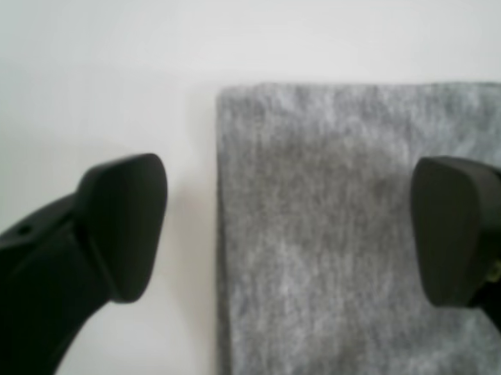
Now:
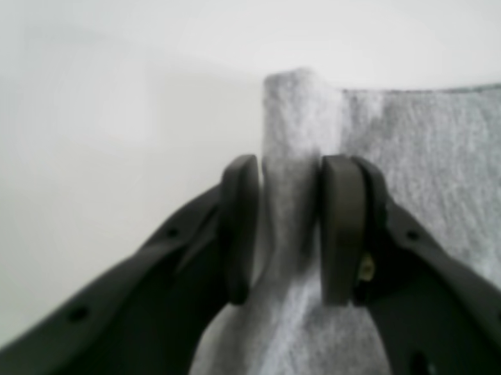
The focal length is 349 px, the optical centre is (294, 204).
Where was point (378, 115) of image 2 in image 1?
[472, 107]
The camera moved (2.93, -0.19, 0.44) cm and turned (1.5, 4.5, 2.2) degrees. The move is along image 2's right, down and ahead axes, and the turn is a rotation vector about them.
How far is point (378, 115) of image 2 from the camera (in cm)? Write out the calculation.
Same point in image 1: (472, 107)
Lens distortion: small
Without the rotation = (472, 107) rotated by (-1.5, -4.5, -2.2) degrees = (434, 114)
Parallax in x = 434 - 378 = 56 px
Pixels from centre = 434 - 294 = 140 px
Depth = (focal length · move right - pixels from centre · move ahead) / parallax = (349 · 2.93 - 140 · 0.44) / 56 = (1022.57 - 61.6) / 56 = 960.97 / 56 = 17.2 cm
